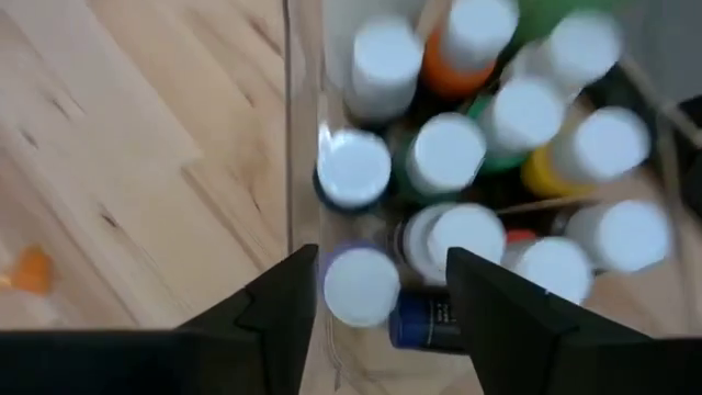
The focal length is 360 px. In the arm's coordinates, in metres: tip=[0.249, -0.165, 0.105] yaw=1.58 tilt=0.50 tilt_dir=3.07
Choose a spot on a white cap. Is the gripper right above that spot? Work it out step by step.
White cap: pixel (354, 165)
Spot straight below the gripper: (377, 258)
Error right in the picture ≈ -0.009 m
Error up in the picture ≈ 0.034 m
Picture right, in the arm's axes = (cos(yaw), sin(yaw)) = (cos(1.58), sin(1.58)) = (-0.009, 1.000)
Picture up, in the arm's axes = (-sin(yaw), cos(yaw)) = (-1.000, -0.009)
Move = error right · picture right + error up · picture up = -0.009 · (-0.009, 1.000) + 0.034 · (-1.000, -0.009) = (-0.034, -0.009) m
Goal = tip + move = (0.249, -0.165) + (-0.034, -0.009) = (0.215, -0.174) m
Length of the move = √((-0.034)² + (-0.009)²) = 0.035 m
Lined up (within 0.02 m)? 0.035 ≥ 0.02, so no
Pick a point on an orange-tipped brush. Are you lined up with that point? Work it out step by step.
Orange-tipped brush: pixel (27, 278)
Spot straight below the gripper: (377, 258)
Error right in the picture ≈ -0.204 m
Error up in the picture ≈ -0.013 m
Picture right, in the arm's axes = (cos(yaw), sin(yaw)) = (cos(1.58), sin(1.58)) = (-0.009, 1.000)
Picture up, in the arm's axes = (-sin(yaw), cos(yaw)) = (-1.000, -0.009)
Move = error right · picture right + error up · picture up = -0.204 · (-0.009, 1.000) + (-0.013) · (-1.000, -0.009) = (0.015, -0.204) m
Goal = tip + move = (0.249, -0.165) + (0.015, -0.204) = (0.264, -0.369) m
Length of the move = √(0.015² + (-0.204)²) = 0.205 m
Lined up (within 0.02 m)? 0.205 ≥ 0.02, so no
